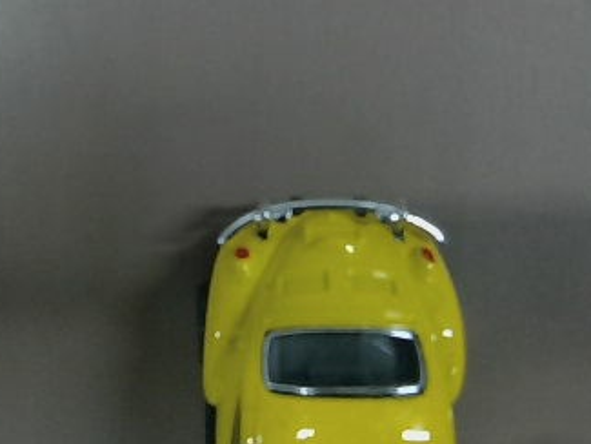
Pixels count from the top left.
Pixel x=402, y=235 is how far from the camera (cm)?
~14.2 centimeters
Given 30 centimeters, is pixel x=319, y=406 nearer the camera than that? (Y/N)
Y
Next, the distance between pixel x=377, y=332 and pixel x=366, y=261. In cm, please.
~1.2 centimeters
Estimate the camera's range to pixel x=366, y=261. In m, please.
~0.138 meters
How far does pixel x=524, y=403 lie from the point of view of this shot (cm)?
~17.7 centimeters
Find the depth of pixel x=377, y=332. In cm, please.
~13.4 centimeters
